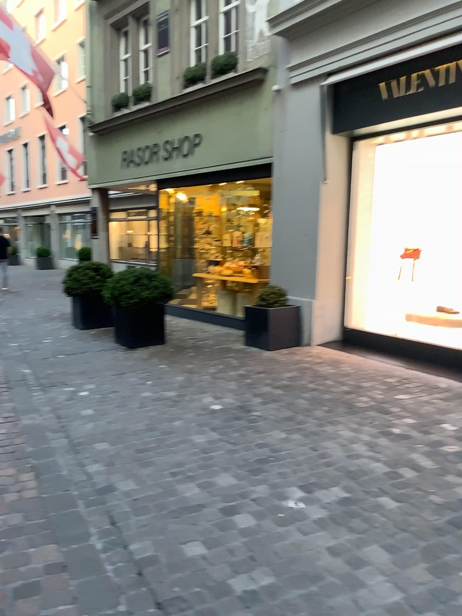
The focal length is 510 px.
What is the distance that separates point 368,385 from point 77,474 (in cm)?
267

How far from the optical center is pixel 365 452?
319 centimetres

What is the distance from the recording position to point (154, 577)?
202cm

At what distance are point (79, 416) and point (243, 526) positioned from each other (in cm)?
191

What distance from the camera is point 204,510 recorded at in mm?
2520

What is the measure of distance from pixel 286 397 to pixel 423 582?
2.36 meters

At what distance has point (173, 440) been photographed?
11.1 ft

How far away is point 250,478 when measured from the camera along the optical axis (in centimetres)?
285

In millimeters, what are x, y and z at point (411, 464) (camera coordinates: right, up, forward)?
(1065, -958, 3012)

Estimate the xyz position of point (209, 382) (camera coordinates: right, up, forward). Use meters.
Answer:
(-0.19, -0.75, 4.70)

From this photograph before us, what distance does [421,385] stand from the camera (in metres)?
4.53

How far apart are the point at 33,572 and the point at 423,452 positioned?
2.29 metres

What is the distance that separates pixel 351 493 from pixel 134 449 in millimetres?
1352

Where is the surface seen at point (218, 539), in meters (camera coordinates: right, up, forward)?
(-0.05, -1.05, 2.27)

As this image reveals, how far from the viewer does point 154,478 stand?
9.35 feet

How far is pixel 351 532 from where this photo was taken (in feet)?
7.62

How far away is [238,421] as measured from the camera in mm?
3756
